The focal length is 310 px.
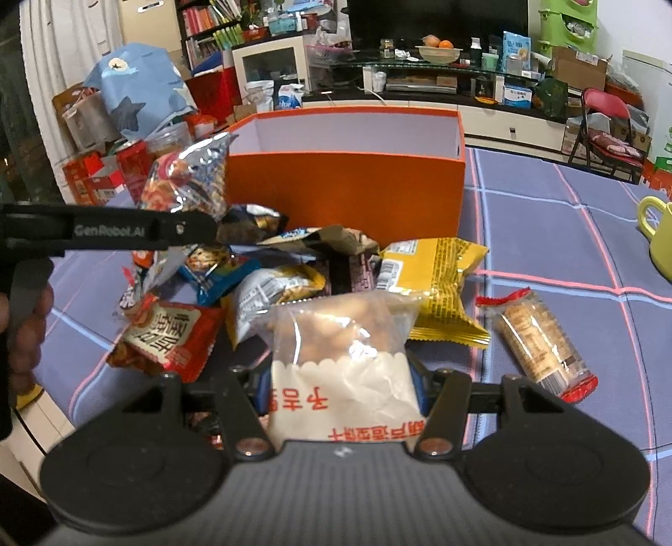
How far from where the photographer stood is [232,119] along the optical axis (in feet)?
4.748

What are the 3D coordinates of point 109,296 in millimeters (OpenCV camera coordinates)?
(-276, 21, 287)

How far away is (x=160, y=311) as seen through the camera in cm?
22.4

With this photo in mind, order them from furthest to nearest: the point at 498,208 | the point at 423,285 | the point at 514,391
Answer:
the point at 498,208 → the point at 423,285 → the point at 514,391

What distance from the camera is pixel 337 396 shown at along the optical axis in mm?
100

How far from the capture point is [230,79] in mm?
1519

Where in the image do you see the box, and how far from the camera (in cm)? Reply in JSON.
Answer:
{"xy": [344, 189], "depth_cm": 25.1}

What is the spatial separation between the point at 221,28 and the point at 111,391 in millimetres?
2313

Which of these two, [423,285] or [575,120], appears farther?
[575,120]

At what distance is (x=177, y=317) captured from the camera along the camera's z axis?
0.710 feet

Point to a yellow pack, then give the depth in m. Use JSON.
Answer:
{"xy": [432, 286], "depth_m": 0.191}

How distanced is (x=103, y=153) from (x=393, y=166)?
1802 mm

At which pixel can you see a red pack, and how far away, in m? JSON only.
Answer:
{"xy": [168, 336], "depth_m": 0.208}

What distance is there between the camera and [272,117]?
1.271 feet

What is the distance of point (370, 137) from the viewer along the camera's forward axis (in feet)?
1.217

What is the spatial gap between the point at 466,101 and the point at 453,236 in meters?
1.363

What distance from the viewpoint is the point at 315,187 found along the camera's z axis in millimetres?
257

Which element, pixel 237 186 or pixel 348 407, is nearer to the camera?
pixel 348 407

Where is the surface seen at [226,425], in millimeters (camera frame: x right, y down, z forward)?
(-28, 34, 63)

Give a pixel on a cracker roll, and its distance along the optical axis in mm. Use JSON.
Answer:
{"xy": [541, 340], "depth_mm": 181}

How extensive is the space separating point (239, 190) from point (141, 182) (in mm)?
296
